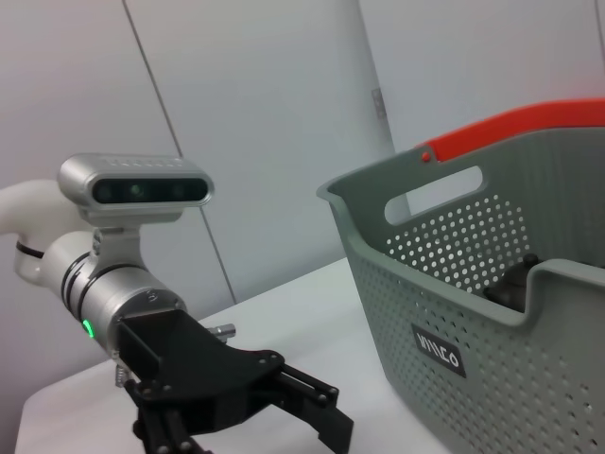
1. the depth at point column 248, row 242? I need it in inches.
I'd say 32.5 in.
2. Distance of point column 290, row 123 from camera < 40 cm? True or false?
False.
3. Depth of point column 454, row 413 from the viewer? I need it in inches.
Somewhere near 15.1 in.
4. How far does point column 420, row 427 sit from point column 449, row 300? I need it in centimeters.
Somewhere around 18.8 cm.
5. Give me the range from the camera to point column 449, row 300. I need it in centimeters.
About 31.6 cm from the camera.
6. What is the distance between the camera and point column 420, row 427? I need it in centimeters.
About 46.1 cm.
